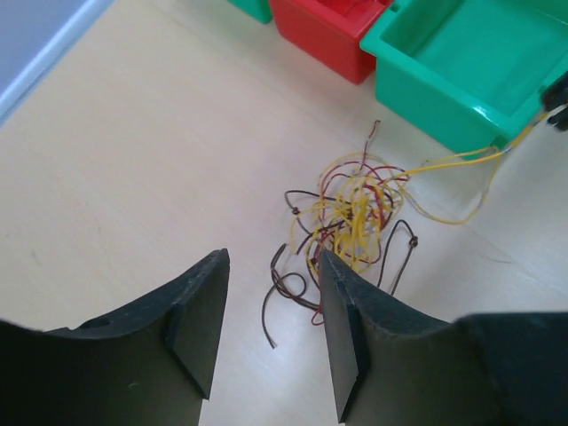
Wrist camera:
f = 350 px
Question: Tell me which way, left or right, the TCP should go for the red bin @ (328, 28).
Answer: right

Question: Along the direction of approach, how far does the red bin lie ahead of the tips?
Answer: 7.6 inches

